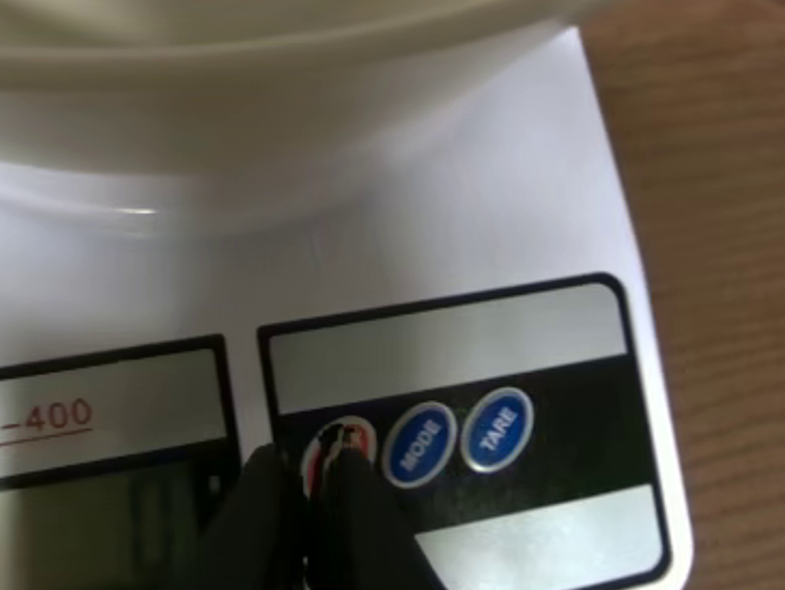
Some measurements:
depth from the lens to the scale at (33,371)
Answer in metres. Estimated at 0.112 metres.
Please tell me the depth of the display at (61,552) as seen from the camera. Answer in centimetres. Estimated at 10.9 centimetres.
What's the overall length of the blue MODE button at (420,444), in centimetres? Approximately 1.5 centimetres.
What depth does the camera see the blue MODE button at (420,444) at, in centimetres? 12.0 centimetres from the camera.
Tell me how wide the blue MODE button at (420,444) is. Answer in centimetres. About 1.1 centimetres across.
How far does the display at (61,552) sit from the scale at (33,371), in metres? About 0.029 metres apart.
